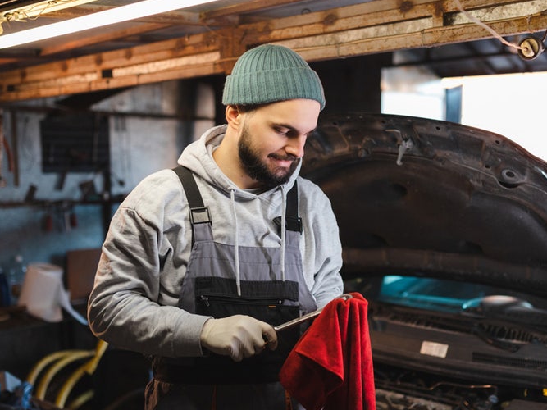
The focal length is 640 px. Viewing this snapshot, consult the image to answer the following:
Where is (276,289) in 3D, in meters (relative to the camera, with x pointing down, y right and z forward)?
(0.24, 0.01, 1.80)

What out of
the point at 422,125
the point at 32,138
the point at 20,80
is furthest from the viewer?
the point at 32,138

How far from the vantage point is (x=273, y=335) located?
5.19 ft

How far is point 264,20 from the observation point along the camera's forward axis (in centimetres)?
290

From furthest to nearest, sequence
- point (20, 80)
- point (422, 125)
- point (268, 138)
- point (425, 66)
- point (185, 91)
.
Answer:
point (425, 66), point (185, 91), point (20, 80), point (422, 125), point (268, 138)

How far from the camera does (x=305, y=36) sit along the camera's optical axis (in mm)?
2664

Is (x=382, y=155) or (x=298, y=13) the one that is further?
(x=298, y=13)

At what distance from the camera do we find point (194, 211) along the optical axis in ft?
5.80

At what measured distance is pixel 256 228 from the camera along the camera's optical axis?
72.5 inches

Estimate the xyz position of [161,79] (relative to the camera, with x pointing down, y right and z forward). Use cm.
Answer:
(-67, -60, 347)

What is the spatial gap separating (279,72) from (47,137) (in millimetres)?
5356

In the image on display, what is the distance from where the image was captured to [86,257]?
6.75 meters

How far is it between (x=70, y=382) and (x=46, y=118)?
2840 mm

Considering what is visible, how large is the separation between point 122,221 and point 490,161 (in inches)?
54.8

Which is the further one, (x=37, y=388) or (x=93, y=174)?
(x=93, y=174)

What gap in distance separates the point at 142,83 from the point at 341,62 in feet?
8.88

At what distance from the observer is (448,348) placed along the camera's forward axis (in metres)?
2.85

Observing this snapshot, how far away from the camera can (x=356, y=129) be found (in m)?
2.57

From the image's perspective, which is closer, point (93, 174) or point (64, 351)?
point (64, 351)

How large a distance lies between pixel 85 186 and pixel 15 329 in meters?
2.23

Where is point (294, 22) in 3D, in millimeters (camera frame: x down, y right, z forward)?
(-780, 88, 2717)

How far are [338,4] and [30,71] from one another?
2667 mm

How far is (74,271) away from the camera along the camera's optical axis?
6.68 m
